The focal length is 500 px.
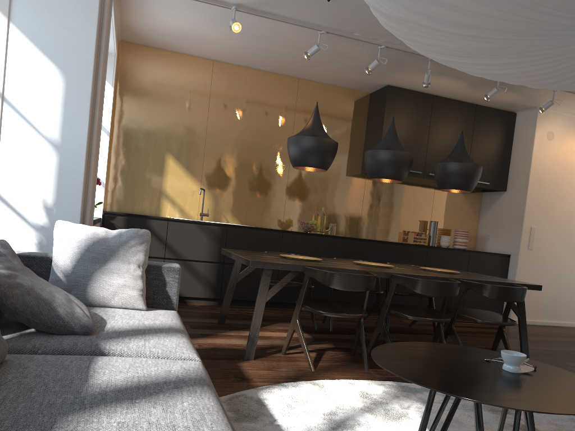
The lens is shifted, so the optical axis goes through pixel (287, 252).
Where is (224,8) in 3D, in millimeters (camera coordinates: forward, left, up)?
(4306, 543, 2123)

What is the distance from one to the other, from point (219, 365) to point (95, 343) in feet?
4.74

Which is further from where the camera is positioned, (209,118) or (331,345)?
(209,118)

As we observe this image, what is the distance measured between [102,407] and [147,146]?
4.90 meters

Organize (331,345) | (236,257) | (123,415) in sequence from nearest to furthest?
(123,415), (236,257), (331,345)

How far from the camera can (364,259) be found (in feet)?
19.3

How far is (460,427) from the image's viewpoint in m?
2.53

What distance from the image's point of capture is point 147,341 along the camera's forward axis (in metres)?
1.92

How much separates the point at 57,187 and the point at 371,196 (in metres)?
4.50

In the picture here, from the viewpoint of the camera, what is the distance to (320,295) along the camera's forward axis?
5.76m

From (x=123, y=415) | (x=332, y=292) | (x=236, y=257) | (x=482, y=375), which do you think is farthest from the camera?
(x=332, y=292)

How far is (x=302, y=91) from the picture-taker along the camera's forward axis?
621cm

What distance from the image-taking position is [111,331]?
1977mm

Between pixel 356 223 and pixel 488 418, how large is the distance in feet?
13.4

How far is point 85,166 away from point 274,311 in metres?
2.94

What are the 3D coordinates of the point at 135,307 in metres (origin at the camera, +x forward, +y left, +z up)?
(2.46, 0.76, -0.27)

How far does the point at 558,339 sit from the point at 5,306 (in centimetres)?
569

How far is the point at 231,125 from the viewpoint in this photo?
19.6ft

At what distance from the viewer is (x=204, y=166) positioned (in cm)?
592

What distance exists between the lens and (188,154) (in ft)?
19.2

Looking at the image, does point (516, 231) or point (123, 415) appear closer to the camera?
point (123, 415)

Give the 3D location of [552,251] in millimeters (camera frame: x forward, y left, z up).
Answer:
(6563, -3499, 15)

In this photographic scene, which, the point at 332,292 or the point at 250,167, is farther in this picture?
the point at 250,167
